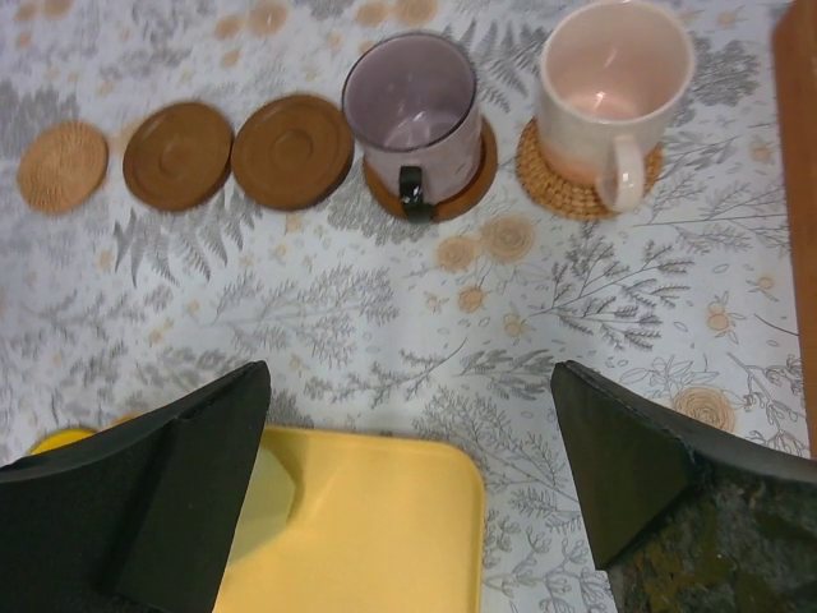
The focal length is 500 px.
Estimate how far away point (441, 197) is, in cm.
37.3
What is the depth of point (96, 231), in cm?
45.9
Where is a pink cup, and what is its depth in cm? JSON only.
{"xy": [613, 83], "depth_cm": 35.2}
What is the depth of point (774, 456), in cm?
7.9
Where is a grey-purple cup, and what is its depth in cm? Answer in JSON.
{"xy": [411, 104], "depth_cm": 37.7}
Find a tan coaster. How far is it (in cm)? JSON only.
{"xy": [552, 190], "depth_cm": 37.7}
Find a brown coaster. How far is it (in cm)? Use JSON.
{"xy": [475, 187], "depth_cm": 38.5}
